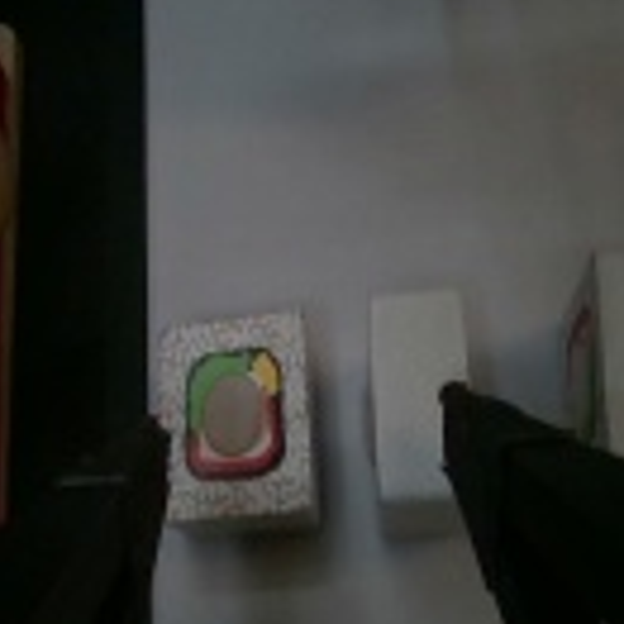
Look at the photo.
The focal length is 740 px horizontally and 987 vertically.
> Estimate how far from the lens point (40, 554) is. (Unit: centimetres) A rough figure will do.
9 centimetres
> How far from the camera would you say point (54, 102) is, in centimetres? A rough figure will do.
23 centimetres
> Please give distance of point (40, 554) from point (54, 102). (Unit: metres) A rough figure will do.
0.17 metres
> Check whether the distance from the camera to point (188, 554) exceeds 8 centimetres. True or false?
true
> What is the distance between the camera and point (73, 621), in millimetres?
92 millimetres
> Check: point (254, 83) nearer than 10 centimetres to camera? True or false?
false
